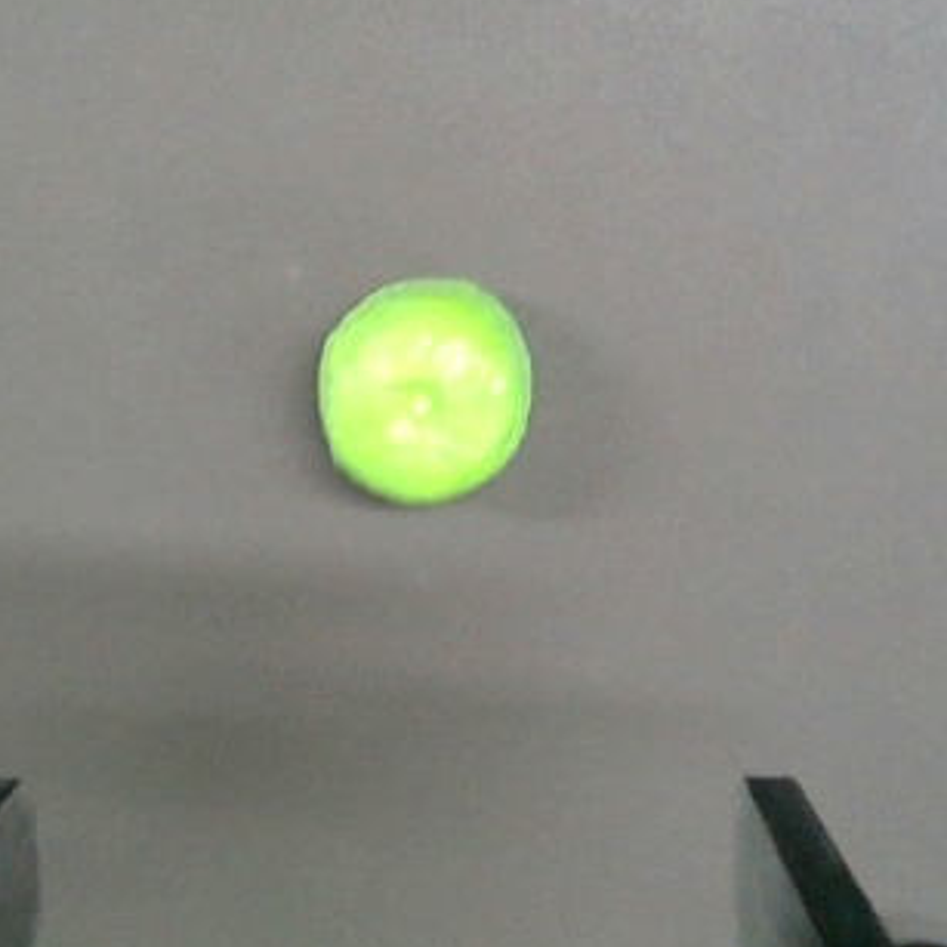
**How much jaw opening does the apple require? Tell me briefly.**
A gripper closing on the apple needs an opening of about 7.0cm.

